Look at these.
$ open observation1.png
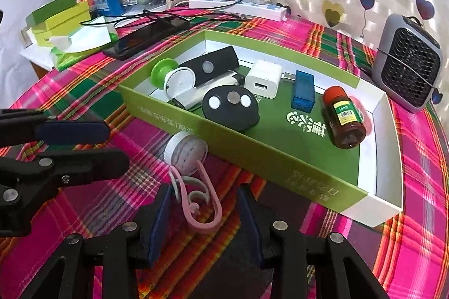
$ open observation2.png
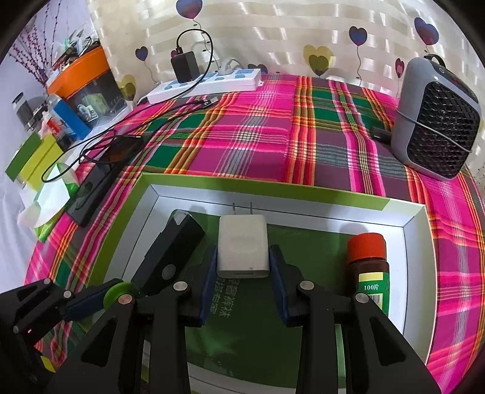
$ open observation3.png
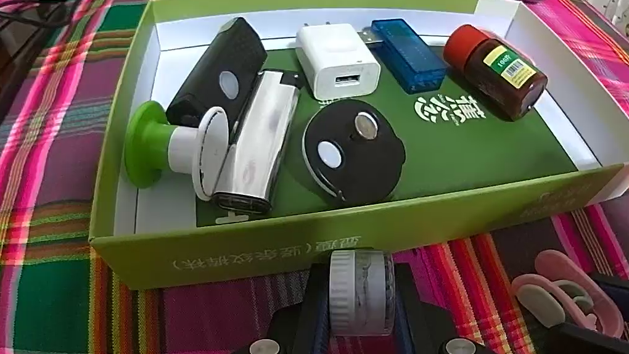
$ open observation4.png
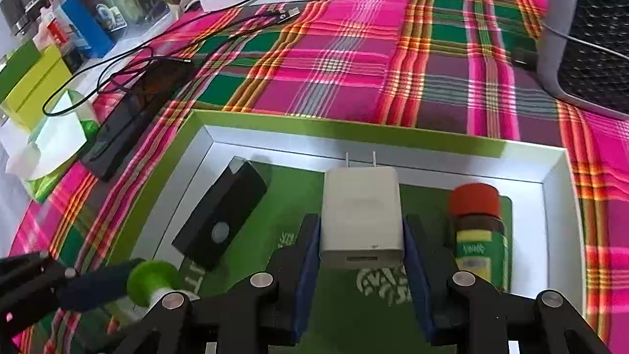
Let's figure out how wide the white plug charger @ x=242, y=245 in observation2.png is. My estimate is 3.2cm.
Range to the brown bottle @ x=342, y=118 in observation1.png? Its depth is about 12.6cm.
